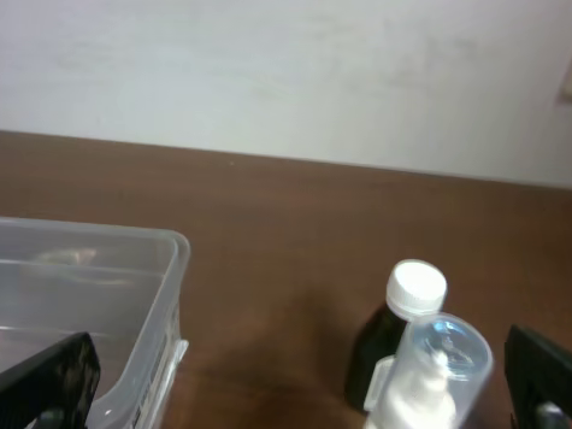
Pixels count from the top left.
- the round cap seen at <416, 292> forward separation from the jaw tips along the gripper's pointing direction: 10 cm.
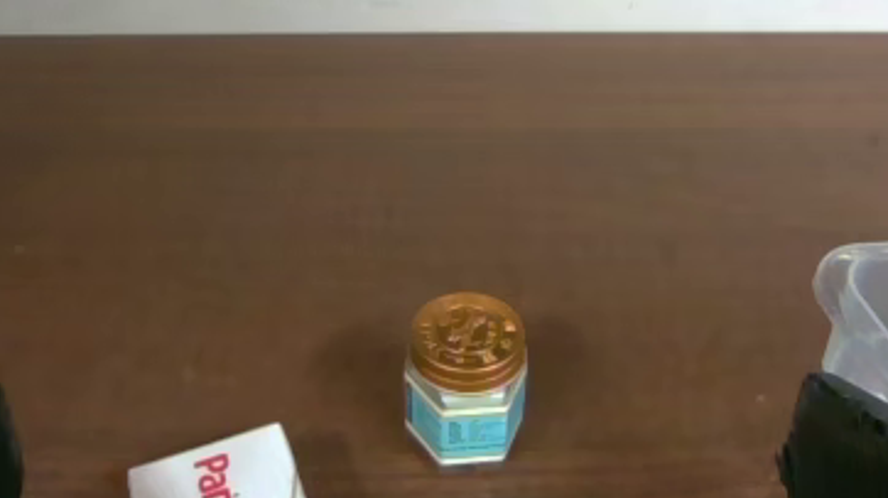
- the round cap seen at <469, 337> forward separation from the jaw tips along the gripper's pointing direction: 14 cm.
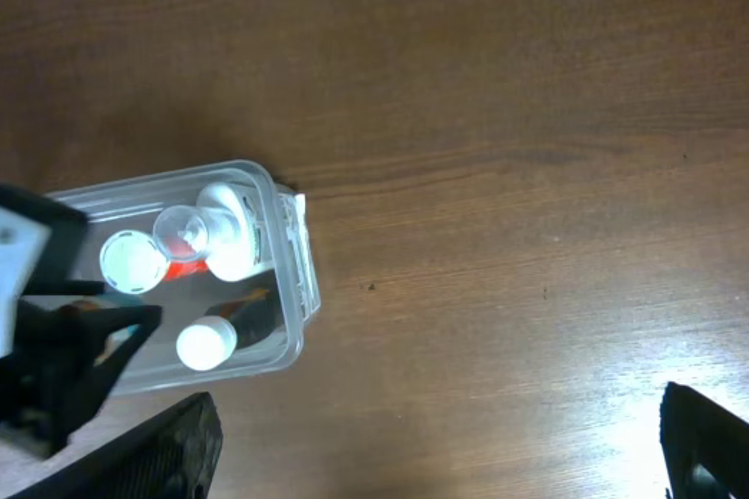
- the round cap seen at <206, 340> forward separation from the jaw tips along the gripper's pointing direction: 16 cm.
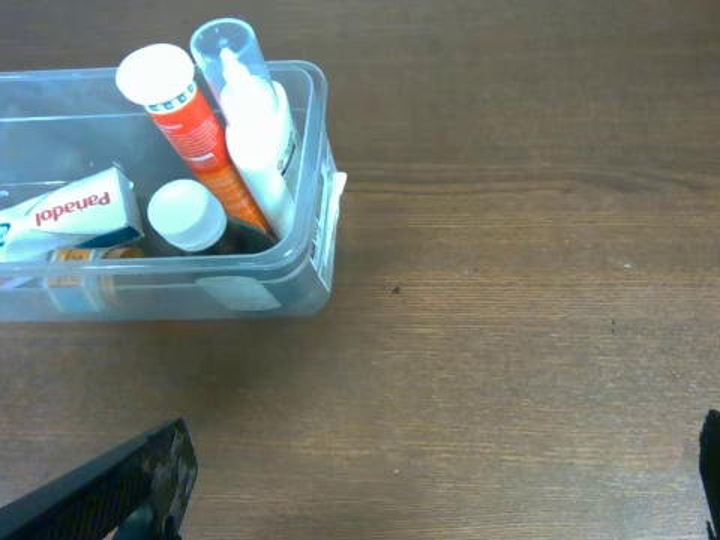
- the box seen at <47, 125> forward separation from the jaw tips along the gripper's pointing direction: 26 cm.
